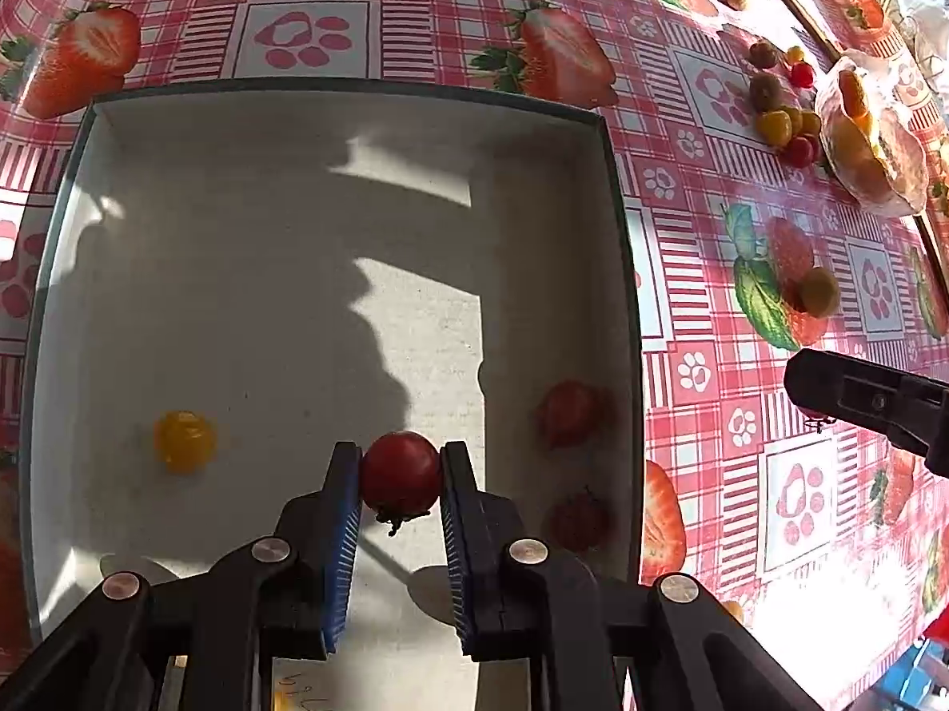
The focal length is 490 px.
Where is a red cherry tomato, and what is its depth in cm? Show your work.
Location: (401, 472)
Endpoints: (375, 440), (428, 514)
Size in the image = sqrt((428 - 375)**2 + (514 - 440)**2) = 91 px
True size ~ 2.3 cm
Distance from the camera = focal length * true size / size in the image = 490 * 2.3 / 91 = 12.4 cm
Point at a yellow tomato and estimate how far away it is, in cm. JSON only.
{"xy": [185, 442], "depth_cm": 15.0}
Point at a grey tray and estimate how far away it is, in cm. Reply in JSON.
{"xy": [317, 105], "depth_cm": 17.8}
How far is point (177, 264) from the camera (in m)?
0.180
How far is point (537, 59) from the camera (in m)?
0.226
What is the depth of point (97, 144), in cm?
16.6
